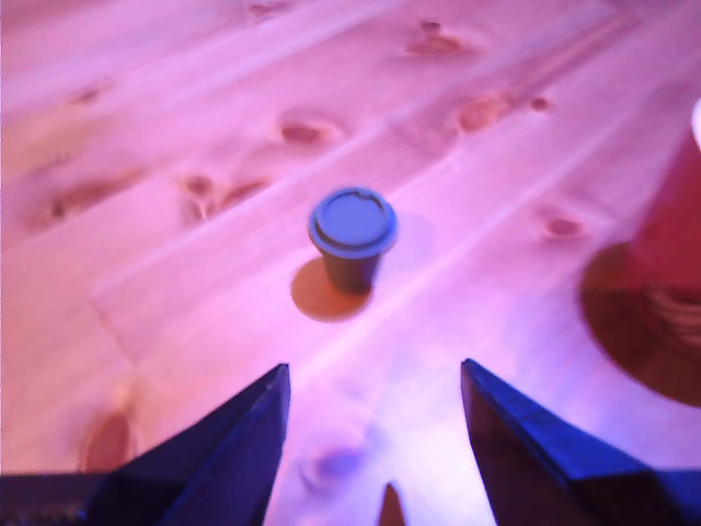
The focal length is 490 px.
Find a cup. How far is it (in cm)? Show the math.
Pixel: (354, 221)
Endpoints: (328, 275), (371, 191)
Size in the image = √((371 − 328)² + (275 − 191)²) = 94 px
Actual size ≈ 4.1 cm
Depth = focal length × actual size / size in the image = 490 × 4.1 / 94 = 21.4 cm
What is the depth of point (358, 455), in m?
0.18
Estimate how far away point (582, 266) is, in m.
0.24
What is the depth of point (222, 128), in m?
0.29
